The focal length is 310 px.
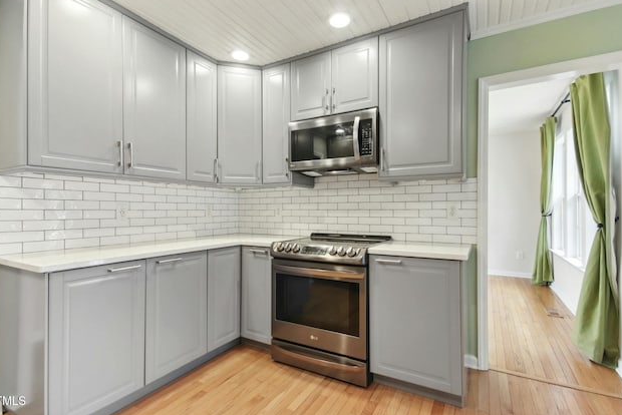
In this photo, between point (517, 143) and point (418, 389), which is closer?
point (418, 389)

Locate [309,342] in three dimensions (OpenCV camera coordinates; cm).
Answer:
(-1, 102, 236)

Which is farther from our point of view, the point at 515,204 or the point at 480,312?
the point at 515,204

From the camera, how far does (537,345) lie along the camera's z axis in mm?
2799

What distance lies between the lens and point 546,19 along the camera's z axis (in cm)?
214

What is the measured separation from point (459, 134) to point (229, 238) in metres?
2.19

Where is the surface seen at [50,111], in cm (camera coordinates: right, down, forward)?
(-147, -54, 177)

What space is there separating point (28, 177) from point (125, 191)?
0.59 m

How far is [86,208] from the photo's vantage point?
2.21 meters

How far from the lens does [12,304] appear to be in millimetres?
1756

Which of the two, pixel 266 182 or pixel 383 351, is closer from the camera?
pixel 383 351

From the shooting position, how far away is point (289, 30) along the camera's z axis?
93.4 inches

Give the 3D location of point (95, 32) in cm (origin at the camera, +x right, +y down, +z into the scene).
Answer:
(-135, -110, 197)

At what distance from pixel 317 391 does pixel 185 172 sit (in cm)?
193

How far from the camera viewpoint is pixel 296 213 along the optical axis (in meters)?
3.22

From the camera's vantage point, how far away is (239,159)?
9.70ft

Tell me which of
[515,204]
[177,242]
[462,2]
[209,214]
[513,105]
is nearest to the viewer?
[462,2]

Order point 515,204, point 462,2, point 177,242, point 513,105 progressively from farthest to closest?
point 515,204, point 513,105, point 177,242, point 462,2

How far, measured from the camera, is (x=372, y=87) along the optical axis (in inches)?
95.2

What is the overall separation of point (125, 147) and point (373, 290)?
196 cm

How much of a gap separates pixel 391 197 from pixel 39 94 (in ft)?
8.10

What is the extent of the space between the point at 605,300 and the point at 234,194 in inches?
135

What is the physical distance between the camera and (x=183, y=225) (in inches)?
116
